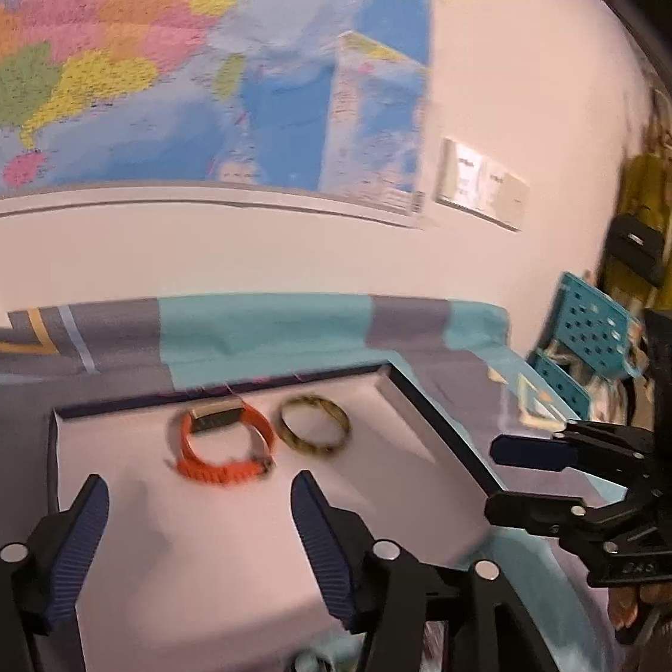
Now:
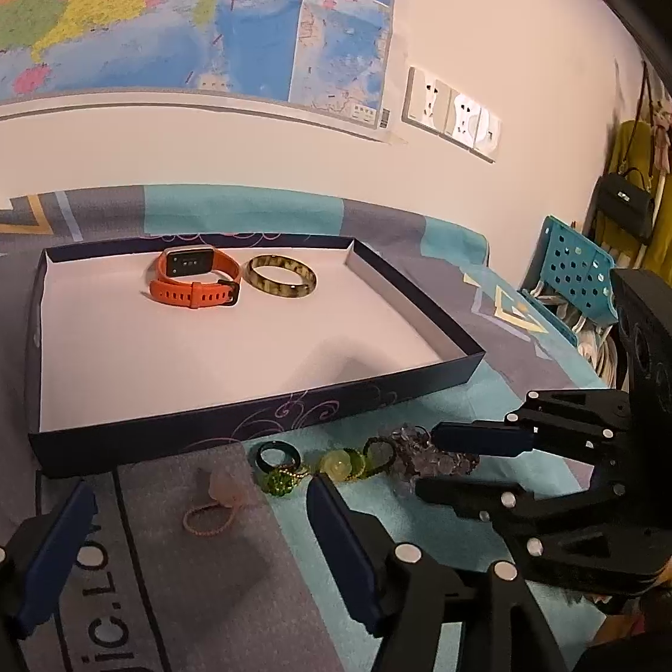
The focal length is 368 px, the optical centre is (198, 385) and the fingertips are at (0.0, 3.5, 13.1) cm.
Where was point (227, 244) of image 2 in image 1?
[255, 388]
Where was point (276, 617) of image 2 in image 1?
out of view
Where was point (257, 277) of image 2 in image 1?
[289, 435]
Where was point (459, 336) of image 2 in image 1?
[491, 487]
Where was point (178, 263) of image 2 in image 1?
[203, 422]
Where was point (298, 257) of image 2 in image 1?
[329, 394]
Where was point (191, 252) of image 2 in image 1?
[217, 412]
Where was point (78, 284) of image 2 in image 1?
[92, 444]
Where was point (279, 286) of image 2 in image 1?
[313, 446]
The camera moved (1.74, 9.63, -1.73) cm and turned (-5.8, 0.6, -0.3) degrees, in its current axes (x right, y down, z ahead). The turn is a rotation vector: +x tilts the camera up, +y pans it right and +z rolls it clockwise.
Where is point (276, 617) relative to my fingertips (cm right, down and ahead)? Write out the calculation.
Match in image 1: out of view, so can't triangulate
Depth: about 12.0 cm
Right of the camera: about 3.0 cm
Down from the camera: about 9.0 cm
From the fingertips = (right, down, depth) - fingertips = (3.0, 9.0, 12.0) - (0.0, 3.5, 13.1) = (3.0, 5.5, -1.1) cm
Is that point where the fingertips would close? no
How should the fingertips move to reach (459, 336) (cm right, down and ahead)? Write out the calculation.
Match in image 1: (491, 487)
Lens distortion: too large to triangulate
Depth: about 23.3 cm
Right of the camera: about 20.4 cm
Down from the camera: about -3.9 cm
From the fingertips = (right, down, depth) - fingertips = (20.4, -3.9, 23.3) - (0.0, 3.5, 13.1) = (20.4, -7.4, 10.2) cm
Is that point where the fingertips would close? no
